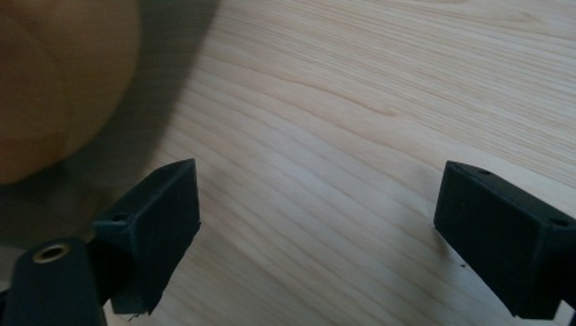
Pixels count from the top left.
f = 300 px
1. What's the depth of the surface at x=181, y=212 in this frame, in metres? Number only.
0.082
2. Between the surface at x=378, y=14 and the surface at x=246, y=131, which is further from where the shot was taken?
surface at x=378, y=14
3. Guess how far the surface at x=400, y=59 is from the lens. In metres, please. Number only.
0.143
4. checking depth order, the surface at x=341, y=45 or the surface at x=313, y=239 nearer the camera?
surface at x=313, y=239
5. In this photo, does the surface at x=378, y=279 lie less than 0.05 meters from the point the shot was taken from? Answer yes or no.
No
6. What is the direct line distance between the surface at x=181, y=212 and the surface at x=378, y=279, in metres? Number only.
0.064
